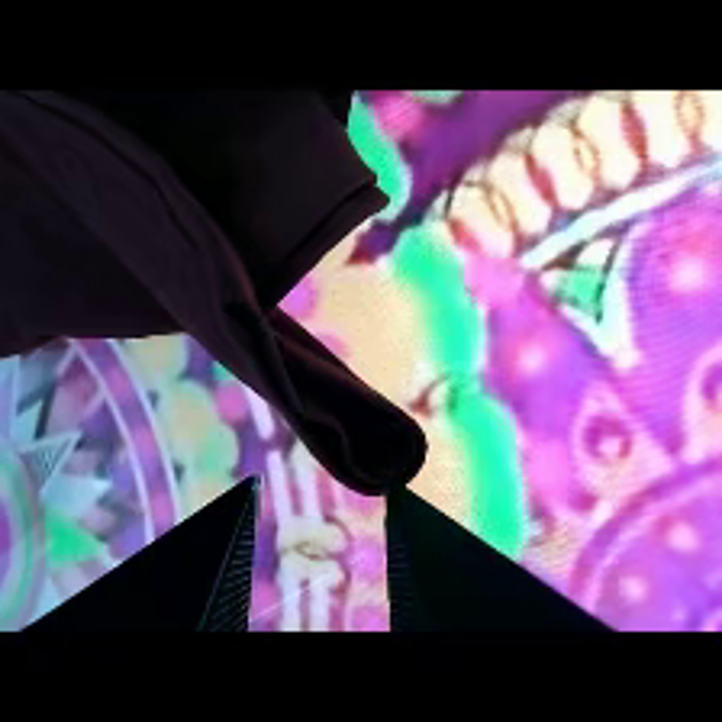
the spot at (x=436, y=465) z-depth (millimetres) = 266
farther object (the spot at (x=565, y=253) | the spot at (x=143, y=352)) = spot at (x=143, y=352)
further back: the spot at (x=694, y=433) or the spot at (x=69, y=401) = spot at (x=69, y=401)
